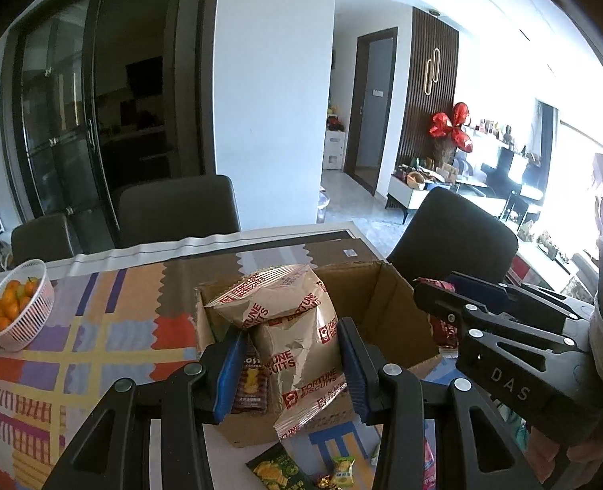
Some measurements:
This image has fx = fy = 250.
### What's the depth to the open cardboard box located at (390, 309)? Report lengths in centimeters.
29.6

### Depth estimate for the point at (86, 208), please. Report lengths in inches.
45.0

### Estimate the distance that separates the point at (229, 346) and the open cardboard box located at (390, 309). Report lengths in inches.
10.1

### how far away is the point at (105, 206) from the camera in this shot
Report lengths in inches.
45.7

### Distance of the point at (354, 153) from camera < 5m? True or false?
true

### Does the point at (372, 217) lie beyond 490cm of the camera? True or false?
false

